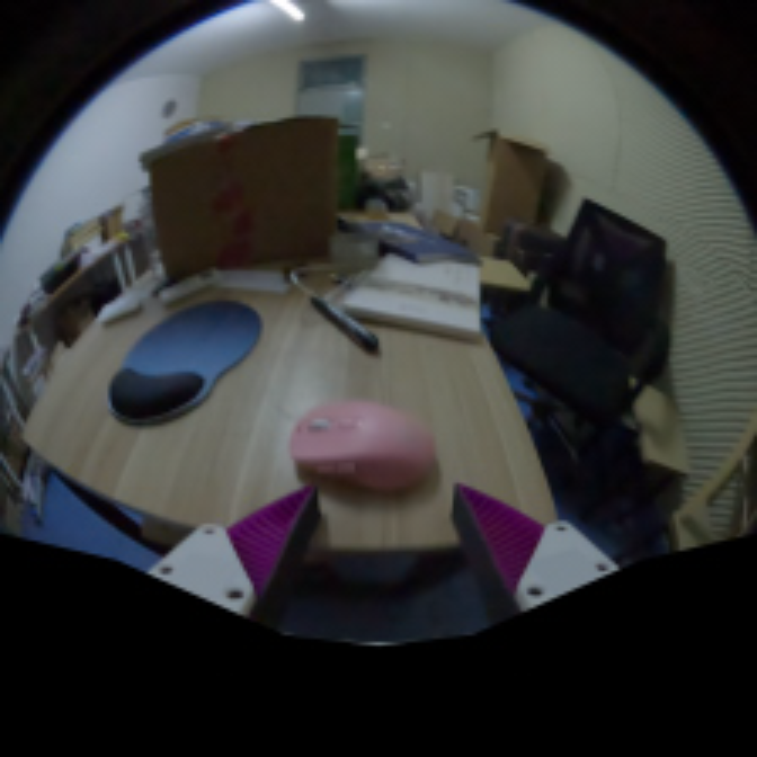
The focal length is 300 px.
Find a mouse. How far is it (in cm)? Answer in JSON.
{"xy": [373, 444], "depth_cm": 19.4}
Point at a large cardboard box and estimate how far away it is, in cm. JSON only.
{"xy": [515, 170], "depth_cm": 146.0}
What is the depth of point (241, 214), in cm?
47.4
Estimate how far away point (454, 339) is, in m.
0.35
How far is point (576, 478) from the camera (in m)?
0.95
